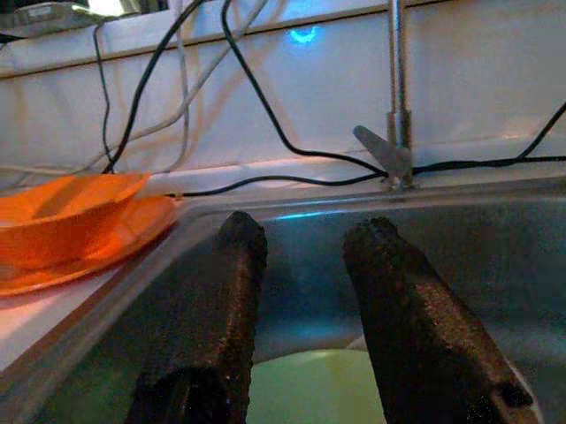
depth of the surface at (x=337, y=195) about 42.9 cm
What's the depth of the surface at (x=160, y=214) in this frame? about 41.4 cm
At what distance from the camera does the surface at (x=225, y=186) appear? about 50.4 cm
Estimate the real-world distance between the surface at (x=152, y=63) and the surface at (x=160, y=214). about 17.2 cm
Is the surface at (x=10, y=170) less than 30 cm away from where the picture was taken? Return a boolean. false
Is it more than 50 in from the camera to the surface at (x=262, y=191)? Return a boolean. false
